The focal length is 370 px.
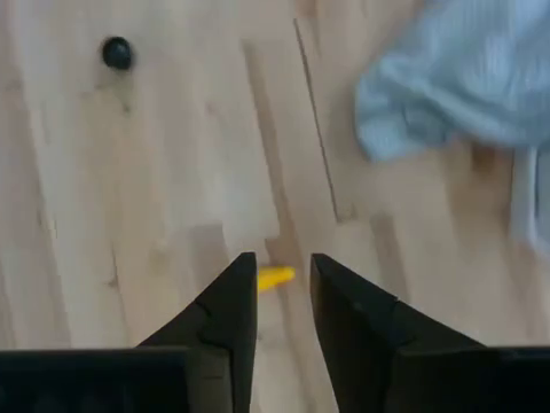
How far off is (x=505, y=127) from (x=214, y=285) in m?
0.278

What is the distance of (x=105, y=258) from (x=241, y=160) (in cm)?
13.6

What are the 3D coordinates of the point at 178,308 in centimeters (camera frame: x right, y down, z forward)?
(-7.5, 7.9, 28.6)

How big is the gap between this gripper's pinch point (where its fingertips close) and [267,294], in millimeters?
187

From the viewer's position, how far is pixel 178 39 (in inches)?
11.37

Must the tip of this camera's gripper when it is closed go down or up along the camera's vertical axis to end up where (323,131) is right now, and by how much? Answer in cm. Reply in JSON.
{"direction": "up", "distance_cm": 7.6}

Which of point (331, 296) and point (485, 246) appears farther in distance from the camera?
point (485, 246)

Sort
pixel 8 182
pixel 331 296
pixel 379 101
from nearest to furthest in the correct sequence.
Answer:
pixel 331 296
pixel 379 101
pixel 8 182

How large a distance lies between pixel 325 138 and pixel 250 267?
0.211 m

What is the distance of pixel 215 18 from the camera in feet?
0.951

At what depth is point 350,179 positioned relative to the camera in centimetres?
29.1

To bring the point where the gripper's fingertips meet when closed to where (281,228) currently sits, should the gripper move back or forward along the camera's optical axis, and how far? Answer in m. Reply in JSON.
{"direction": "forward", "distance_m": 0.180}

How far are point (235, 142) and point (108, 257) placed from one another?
0.139 m

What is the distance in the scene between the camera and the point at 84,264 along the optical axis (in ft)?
0.968

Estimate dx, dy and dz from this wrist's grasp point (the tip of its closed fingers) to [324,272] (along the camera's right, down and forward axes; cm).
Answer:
(0.7, -0.2, -1.6)

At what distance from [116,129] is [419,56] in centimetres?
23.2

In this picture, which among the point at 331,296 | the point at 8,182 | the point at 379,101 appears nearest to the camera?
the point at 331,296

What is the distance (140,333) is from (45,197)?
0.134 meters

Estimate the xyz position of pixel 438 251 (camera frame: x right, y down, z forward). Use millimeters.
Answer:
(125, 35, 293)

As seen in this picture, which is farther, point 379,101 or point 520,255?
point 520,255

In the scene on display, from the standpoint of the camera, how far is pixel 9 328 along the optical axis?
0.961 ft

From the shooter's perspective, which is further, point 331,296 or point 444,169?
point 444,169

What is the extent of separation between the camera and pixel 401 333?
6.4 centimetres

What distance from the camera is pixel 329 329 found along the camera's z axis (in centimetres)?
9.0

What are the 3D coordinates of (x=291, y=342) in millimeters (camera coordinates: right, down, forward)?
(13, 105, 290)

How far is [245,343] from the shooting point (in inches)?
2.95

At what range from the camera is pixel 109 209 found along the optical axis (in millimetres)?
289
